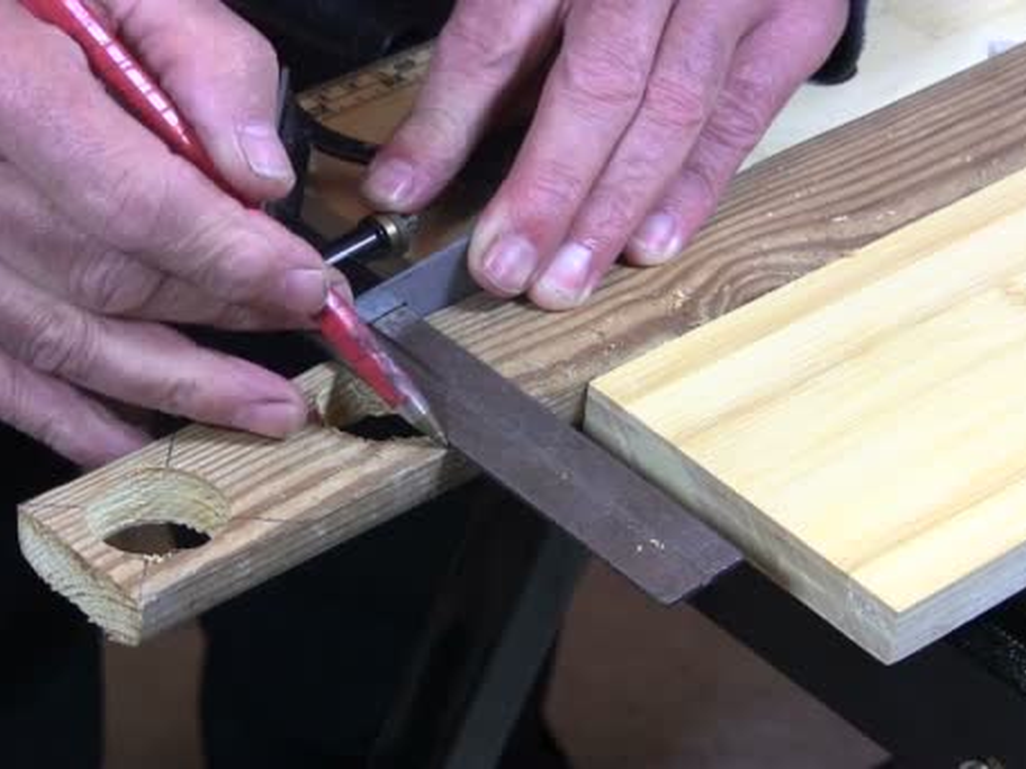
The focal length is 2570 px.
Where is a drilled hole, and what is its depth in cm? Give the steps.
Pixel: (158, 511)
Opposite edges: (84, 518), (228, 507)
Size in pixels = √((228 - 84)² + (518 - 507)²) = 144 px
Real size ≈ 3.2 cm
Depth = focal length · real size / size in pixels = 2570 · 3.2 / 144 = 57.1 cm
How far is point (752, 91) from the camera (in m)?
0.670
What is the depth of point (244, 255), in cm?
56.9
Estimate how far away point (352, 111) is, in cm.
71.1
